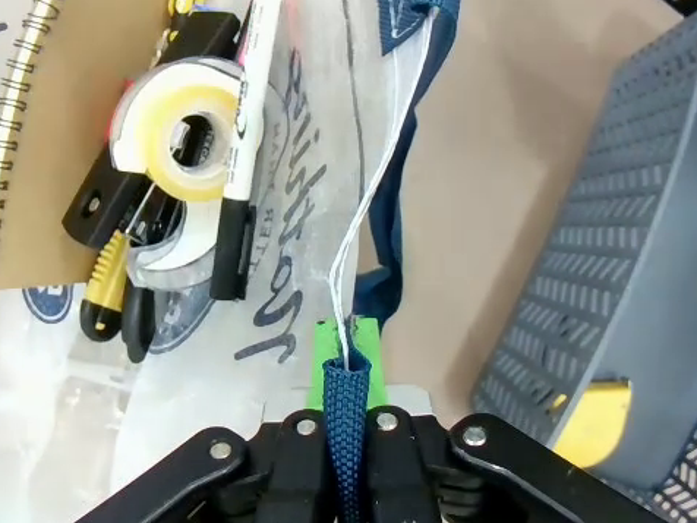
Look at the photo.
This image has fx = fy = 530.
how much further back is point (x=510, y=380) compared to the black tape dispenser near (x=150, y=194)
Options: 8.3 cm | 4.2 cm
8.3 cm

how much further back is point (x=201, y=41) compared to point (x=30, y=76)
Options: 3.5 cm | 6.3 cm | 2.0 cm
3.5 cm

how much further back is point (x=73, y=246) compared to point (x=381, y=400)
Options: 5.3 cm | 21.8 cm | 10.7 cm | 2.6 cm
10.7 cm

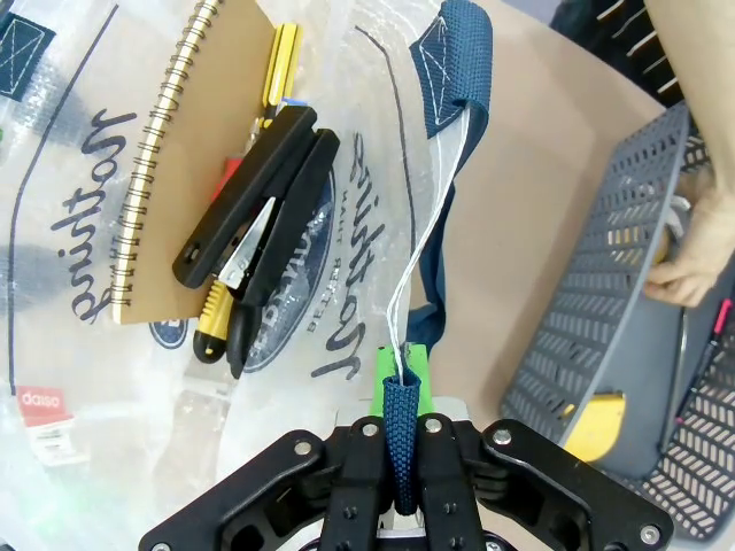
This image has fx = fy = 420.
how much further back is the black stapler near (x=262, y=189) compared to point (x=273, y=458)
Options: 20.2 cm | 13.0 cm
13.0 cm

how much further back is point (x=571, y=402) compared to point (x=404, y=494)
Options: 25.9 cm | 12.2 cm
12.2 cm

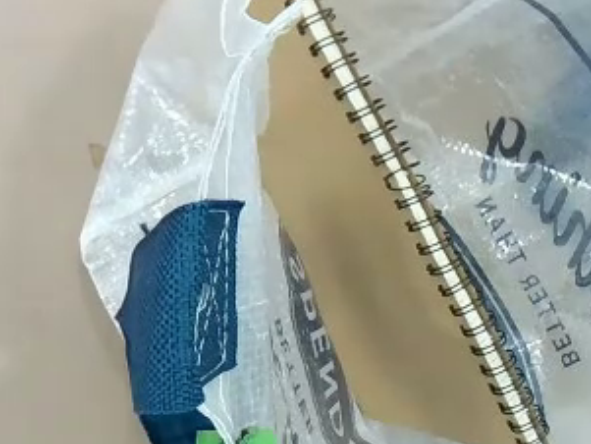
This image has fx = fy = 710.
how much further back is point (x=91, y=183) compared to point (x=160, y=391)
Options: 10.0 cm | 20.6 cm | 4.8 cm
20.6 cm

